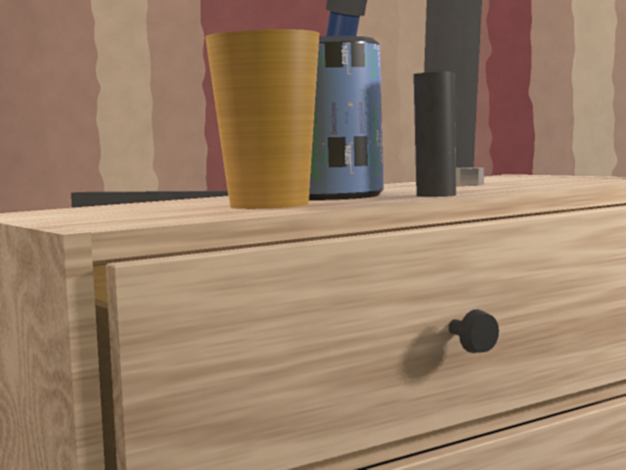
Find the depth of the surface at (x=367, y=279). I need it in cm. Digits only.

58.5

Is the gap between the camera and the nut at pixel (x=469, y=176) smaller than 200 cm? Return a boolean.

true

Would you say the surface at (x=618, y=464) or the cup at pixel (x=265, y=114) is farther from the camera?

surface at (x=618, y=464)

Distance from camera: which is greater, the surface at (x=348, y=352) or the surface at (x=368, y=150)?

surface at (x=368, y=150)

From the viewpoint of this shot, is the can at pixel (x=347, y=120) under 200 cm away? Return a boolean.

true

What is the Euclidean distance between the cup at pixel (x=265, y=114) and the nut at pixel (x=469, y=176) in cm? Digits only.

23.0

